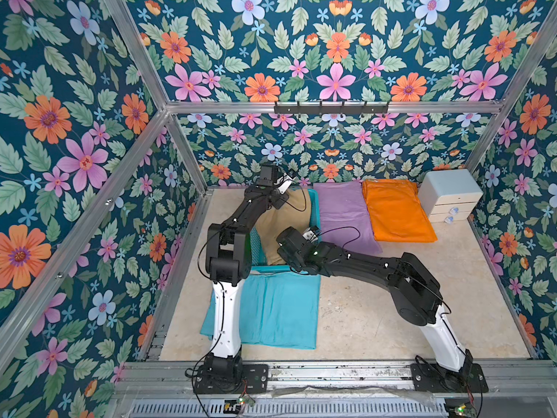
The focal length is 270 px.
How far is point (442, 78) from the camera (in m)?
0.888
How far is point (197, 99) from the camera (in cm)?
94.4
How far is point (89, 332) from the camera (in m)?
0.670
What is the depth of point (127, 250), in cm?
80.9
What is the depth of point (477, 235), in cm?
111.8
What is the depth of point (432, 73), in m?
0.883
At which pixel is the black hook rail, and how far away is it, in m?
(320, 109), 0.940 m
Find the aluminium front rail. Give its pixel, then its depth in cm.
(153, 388), 73.9 cm
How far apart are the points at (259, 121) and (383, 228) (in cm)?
62.6
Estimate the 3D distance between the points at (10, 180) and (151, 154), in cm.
43.3
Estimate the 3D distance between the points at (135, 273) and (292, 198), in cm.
58.1
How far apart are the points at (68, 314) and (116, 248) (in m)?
0.196
